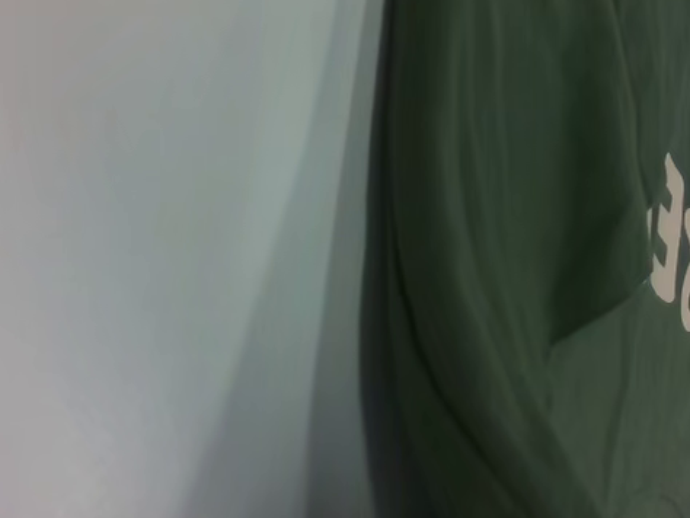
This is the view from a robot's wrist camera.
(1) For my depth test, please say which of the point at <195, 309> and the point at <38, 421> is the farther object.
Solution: The point at <195, 309>.
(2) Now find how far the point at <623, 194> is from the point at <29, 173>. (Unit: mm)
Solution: ~179 mm.
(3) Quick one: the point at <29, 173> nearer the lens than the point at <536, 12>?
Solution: Yes.
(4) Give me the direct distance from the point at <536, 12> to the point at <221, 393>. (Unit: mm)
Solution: ~138 mm.
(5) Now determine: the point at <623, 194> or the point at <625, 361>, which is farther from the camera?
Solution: The point at <625, 361>.
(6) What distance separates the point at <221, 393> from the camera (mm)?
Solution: ~143 mm.
